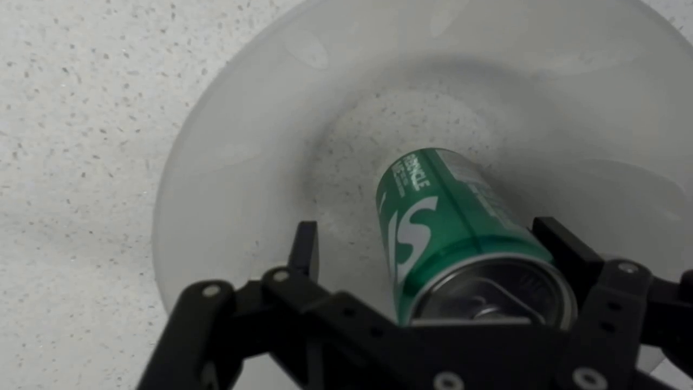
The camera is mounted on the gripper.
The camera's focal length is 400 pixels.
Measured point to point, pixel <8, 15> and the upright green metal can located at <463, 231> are 22.4 cm apart.
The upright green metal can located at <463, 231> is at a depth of 13.0 cm.
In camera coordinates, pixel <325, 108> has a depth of 19.9 cm.
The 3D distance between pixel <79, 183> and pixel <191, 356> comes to 18.0 cm.
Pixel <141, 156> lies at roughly 21.3 cm from the camera.
